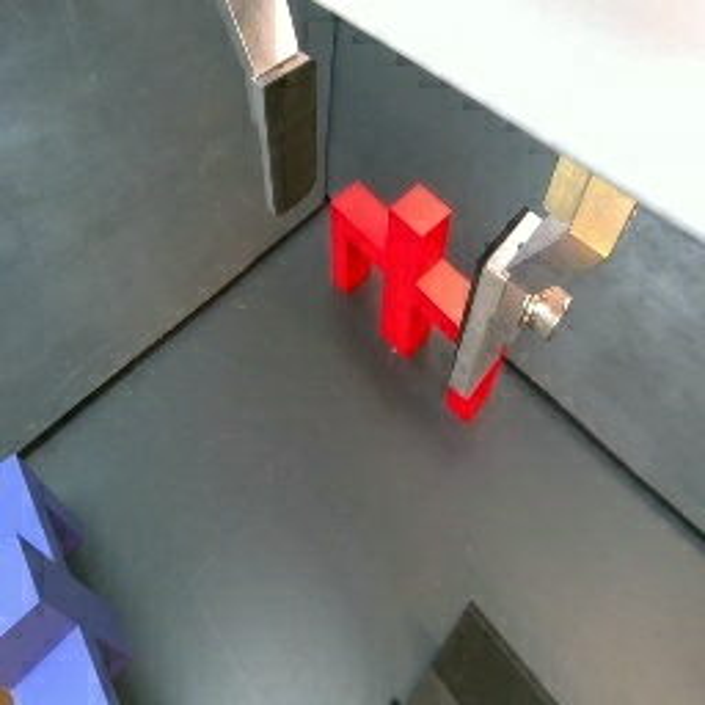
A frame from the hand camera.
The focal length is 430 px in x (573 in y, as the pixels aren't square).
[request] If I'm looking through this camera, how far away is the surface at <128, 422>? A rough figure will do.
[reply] 13 in.
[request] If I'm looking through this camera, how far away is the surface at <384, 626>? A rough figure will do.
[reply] 10 in.
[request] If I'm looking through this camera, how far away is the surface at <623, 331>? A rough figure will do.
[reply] 12 in.
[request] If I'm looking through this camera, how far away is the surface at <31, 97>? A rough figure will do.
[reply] 12 in.
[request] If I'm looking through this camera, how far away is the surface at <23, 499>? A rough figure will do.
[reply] 9 in.
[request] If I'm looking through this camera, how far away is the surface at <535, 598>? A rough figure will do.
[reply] 11 in.
